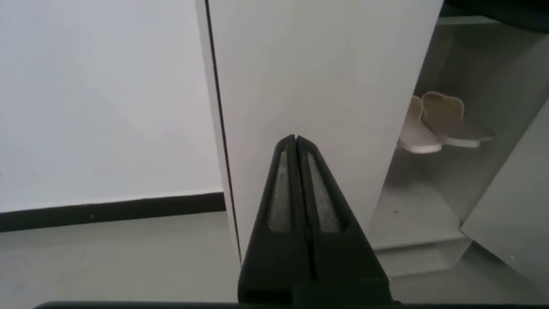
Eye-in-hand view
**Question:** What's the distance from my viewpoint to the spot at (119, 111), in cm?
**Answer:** Its depth is about 59.6 centimetres.

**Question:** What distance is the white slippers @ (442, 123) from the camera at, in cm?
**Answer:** About 51.7 centimetres.

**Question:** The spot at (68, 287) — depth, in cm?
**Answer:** The depth is 63.8 centimetres.

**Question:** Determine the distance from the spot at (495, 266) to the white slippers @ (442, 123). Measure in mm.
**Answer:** 438 millimetres

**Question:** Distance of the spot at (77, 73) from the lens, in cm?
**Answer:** About 53.8 centimetres.

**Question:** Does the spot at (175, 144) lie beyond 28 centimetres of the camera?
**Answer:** Yes.

